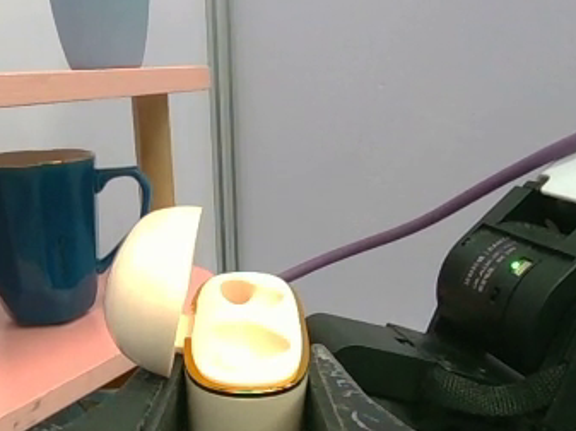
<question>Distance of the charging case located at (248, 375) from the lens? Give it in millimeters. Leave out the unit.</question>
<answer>110</answer>
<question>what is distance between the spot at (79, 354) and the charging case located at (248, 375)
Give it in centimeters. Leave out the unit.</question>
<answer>31.7</answer>
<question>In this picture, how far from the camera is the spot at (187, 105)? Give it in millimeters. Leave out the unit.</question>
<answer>977</answer>
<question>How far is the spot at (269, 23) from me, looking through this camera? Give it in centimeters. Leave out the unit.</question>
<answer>96.4</answer>
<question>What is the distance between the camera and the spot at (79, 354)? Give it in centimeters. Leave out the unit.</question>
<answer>39.7</answer>
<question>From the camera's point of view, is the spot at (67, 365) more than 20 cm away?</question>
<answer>Yes</answer>
